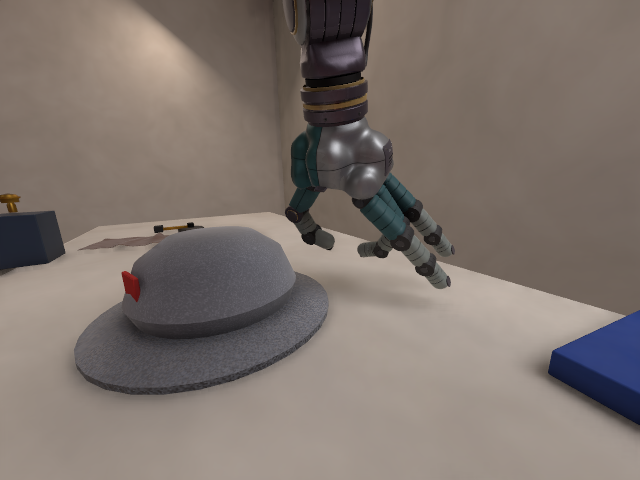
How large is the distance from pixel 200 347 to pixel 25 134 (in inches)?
125.29

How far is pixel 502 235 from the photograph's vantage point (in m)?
1.099

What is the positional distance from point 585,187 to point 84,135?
347.6cm

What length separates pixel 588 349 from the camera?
242 mm

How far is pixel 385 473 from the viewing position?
0.169m

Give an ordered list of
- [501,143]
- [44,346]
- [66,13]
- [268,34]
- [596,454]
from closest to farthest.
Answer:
[596,454]
[44,346]
[501,143]
[66,13]
[268,34]

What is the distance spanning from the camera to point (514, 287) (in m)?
0.443

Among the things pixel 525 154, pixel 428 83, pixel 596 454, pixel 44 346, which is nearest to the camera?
pixel 596 454

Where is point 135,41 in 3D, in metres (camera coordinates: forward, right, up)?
(2.373, -1.725, 1.856)

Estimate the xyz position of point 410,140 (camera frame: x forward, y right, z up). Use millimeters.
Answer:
(1457, 519, 571)

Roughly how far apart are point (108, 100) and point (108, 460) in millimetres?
3185

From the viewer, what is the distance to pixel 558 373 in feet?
0.786

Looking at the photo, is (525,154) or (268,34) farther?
(268,34)

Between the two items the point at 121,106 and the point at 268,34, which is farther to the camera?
the point at 268,34

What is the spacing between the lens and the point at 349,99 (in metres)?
0.292

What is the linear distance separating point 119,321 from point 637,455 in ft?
1.675

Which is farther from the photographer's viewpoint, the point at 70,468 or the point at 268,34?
the point at 268,34

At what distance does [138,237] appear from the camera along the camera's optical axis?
0.960 meters

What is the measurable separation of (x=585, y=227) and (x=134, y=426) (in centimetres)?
126.4

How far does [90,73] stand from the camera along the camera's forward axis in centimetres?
227.0

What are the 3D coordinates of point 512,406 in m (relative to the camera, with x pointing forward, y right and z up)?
(0.215, 0.163, -0.141)

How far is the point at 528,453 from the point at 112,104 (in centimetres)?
334.9

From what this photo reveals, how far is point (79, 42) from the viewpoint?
7.225ft
